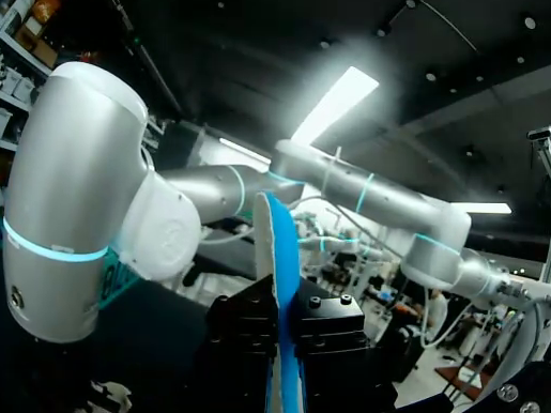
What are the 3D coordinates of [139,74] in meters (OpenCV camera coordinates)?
(-2.673, -2.507, 3.238)

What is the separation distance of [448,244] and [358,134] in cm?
334.8

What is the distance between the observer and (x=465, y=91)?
4.276 feet

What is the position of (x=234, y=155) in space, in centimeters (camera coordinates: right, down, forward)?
(-96.7, -119.5, 520.7)

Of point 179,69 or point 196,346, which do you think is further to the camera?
point 179,69

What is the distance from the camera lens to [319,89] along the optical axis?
275.9cm

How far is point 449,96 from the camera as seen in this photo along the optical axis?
1.540 meters

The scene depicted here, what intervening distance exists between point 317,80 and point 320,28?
0.887 m

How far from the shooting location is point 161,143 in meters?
1.705

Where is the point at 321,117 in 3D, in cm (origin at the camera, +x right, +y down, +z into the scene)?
(49.2, -96.0, 226.9)

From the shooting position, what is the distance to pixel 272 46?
89.12 inches

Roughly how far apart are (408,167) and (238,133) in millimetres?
3717

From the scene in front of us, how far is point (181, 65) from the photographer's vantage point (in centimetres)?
325.0

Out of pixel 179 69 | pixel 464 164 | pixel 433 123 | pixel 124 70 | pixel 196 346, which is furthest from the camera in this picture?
pixel 179 69

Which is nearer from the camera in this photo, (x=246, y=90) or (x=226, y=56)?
(x=226, y=56)

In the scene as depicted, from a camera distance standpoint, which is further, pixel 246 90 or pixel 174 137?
pixel 246 90

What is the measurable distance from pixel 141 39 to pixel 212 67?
54.75 inches

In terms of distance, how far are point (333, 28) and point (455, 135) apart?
207.3cm

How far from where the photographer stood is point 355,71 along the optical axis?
4.696 ft

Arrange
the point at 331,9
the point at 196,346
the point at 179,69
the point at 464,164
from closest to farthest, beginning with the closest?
the point at 196,346, the point at 331,9, the point at 464,164, the point at 179,69

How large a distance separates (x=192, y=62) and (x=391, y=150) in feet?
12.153

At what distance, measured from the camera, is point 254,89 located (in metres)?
3.400

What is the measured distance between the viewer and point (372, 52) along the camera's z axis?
174.4 cm
